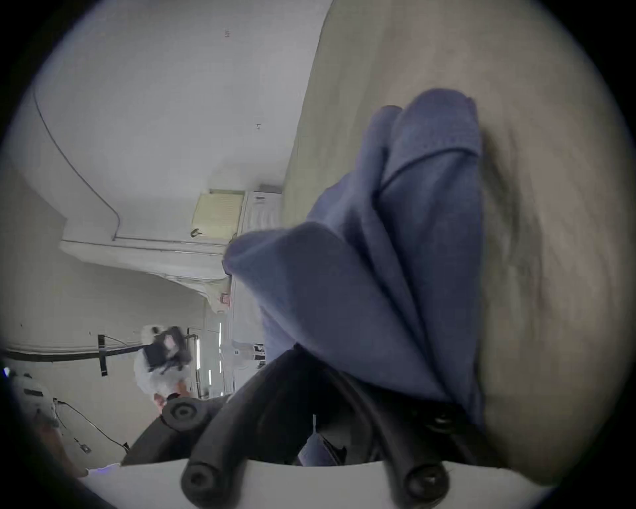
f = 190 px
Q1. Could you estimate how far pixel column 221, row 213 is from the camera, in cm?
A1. ~151.1 cm

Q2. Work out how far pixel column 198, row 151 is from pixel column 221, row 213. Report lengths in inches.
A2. ~22.9 in

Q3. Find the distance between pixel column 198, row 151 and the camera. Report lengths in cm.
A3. ~112.3 cm

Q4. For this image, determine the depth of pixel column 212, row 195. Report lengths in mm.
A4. ~1547 mm

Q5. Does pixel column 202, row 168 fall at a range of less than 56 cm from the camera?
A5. no

